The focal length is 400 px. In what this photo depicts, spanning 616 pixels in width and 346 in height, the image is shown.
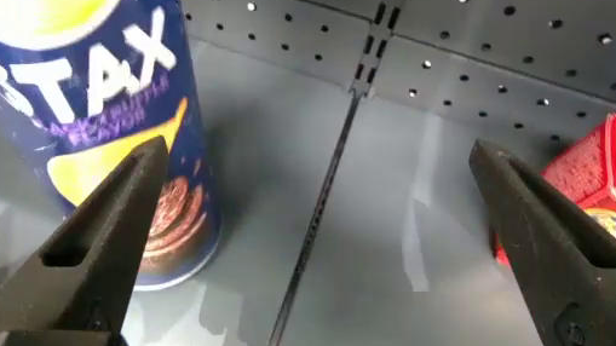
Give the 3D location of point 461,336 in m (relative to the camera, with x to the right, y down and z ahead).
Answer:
(0.081, 0.087, 0.215)

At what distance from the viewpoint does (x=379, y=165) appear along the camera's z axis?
26.0cm

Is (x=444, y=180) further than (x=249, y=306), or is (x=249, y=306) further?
(x=444, y=180)

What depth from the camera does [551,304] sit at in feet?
0.288

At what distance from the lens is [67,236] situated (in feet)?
0.263

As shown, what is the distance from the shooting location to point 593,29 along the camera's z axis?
0.207 metres

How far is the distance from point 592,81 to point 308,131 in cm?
17.0

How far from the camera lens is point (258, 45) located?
11.11 inches

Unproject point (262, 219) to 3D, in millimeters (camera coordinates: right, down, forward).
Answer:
(-27, 27, 234)

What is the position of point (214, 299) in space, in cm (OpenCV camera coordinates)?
(-5.0, 6.7, 21.0)

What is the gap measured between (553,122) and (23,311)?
29.2 centimetres

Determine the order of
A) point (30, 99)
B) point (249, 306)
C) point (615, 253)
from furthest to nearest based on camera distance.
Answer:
point (249, 306) → point (30, 99) → point (615, 253)

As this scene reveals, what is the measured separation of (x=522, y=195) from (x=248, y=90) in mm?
215

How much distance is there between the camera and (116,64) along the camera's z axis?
4.20 inches

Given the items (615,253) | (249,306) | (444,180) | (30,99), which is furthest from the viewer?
(444,180)

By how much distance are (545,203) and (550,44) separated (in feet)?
0.545

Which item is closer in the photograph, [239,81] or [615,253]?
[615,253]

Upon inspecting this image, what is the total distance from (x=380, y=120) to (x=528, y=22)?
104mm

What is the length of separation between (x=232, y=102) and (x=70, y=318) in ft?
0.717

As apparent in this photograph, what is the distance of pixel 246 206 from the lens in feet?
0.779

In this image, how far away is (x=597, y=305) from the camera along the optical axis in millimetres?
74

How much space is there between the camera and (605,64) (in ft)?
0.725
